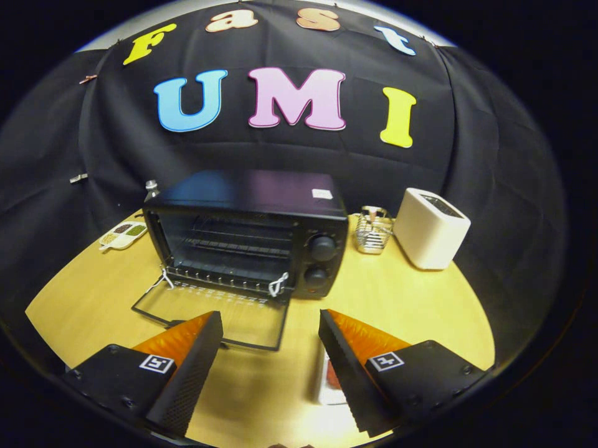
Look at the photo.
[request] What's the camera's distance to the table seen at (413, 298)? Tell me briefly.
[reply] Depth: 13.7 in.
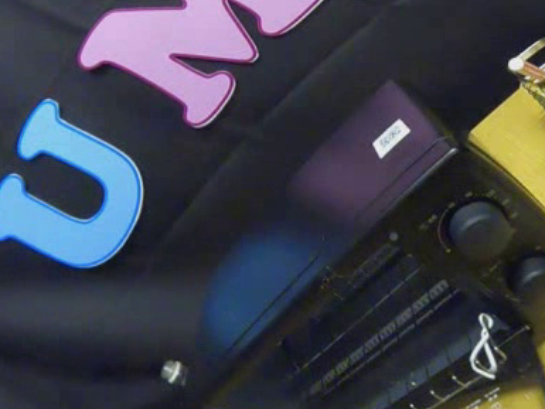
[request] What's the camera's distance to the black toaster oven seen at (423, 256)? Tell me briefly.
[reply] Depth: 10.3 in.
